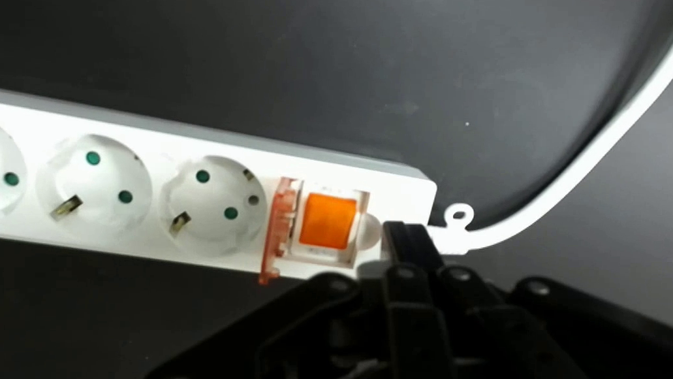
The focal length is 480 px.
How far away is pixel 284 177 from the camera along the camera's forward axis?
17.6 centimetres

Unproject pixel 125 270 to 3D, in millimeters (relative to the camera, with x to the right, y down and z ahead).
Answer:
(-97, 38, 217)

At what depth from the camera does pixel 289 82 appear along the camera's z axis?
0.687ft

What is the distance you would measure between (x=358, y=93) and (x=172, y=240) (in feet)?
0.334

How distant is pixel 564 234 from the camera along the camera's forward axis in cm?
25.0

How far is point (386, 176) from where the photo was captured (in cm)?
18.5

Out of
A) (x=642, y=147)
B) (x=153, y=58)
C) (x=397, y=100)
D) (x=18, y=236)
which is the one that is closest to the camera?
(x=18, y=236)

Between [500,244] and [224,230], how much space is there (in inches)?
5.49

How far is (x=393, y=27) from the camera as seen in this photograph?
0.211m

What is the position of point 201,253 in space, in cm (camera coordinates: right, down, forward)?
(-5.2, 2.5, 18.2)

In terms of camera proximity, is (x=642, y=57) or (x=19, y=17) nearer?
(x=19, y=17)

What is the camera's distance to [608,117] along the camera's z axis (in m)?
0.238

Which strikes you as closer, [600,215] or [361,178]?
[361,178]

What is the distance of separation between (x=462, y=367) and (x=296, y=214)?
103 millimetres

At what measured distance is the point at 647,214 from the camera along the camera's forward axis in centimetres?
25.5

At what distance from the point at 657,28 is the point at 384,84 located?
131 millimetres

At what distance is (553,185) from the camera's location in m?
0.239
